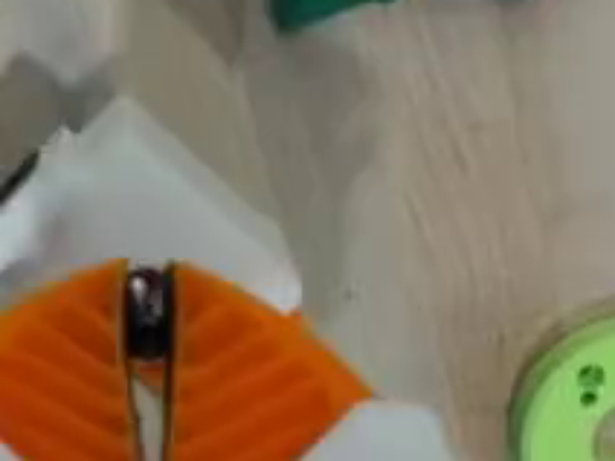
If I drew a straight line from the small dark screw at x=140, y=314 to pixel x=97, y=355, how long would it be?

~1.3 centimetres

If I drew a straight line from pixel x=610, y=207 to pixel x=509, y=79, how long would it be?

~6.3 centimetres

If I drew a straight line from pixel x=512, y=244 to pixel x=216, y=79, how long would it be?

~12.7 centimetres

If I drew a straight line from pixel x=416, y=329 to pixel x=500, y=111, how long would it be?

~8.7 centimetres

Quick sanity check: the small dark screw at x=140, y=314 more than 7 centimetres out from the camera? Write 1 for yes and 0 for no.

1

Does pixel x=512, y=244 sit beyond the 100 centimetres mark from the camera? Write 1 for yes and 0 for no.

0

